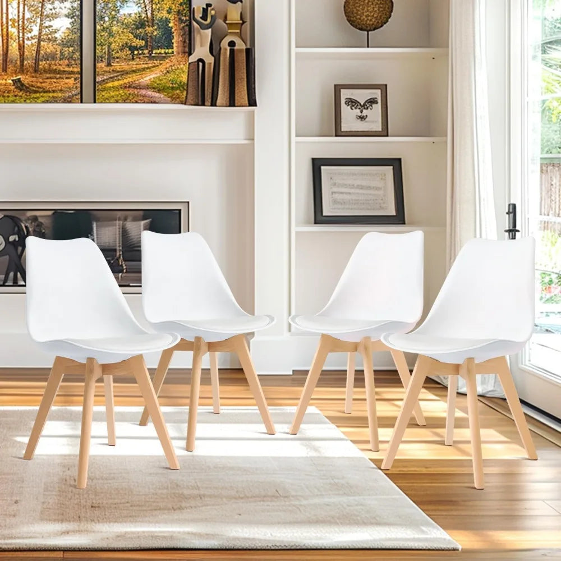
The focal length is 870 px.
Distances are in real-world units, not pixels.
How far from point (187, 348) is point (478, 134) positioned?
1.83 metres

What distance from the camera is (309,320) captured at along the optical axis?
3.63 metres

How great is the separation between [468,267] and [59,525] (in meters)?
1.81

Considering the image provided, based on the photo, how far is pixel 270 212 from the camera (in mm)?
4895

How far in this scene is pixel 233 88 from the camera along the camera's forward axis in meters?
4.76

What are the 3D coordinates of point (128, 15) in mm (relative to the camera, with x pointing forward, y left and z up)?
(4988, 877, 1524)

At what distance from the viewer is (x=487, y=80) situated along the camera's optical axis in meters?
4.36

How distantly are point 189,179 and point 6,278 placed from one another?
1.22m

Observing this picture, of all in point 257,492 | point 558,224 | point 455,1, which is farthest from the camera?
point 455,1

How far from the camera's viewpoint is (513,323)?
3.24 meters

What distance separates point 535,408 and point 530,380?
0.14m

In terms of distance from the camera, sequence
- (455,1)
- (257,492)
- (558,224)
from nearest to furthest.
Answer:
1. (257,492)
2. (558,224)
3. (455,1)

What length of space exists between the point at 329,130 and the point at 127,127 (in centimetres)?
118

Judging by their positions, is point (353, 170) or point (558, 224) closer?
point (558, 224)

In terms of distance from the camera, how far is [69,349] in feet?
9.51

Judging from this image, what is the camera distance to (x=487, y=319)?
3311 millimetres

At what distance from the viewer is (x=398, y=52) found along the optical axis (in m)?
4.96

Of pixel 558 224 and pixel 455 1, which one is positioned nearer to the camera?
pixel 558 224

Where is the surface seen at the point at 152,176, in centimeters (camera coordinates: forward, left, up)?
(511, 76, 61)

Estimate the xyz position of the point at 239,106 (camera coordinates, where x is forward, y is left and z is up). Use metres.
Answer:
(4.73, 0.23, 0.95)

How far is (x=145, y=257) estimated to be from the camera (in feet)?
12.4

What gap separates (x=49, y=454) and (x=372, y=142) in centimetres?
282
